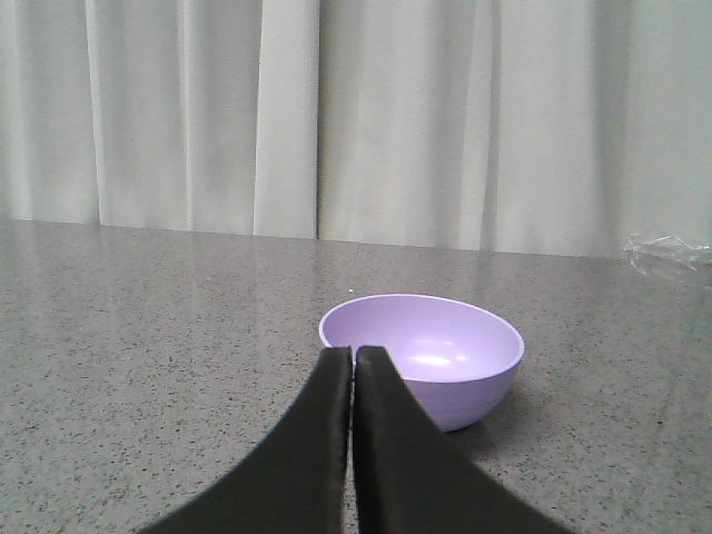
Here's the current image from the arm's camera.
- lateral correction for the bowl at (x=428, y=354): right
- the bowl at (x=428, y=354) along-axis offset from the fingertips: 26 cm
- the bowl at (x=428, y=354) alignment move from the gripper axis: right 6 cm / down 15 cm
